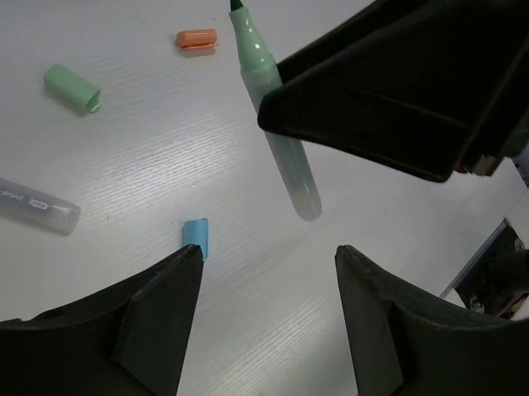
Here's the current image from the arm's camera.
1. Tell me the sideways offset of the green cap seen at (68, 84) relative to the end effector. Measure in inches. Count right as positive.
-7.0
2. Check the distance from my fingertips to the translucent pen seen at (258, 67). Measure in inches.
2.9
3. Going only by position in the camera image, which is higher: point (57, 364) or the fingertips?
the fingertips
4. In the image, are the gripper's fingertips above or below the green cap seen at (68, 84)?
below
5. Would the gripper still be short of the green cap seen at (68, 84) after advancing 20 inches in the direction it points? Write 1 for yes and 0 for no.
0
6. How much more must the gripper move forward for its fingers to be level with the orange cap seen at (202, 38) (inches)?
11.8
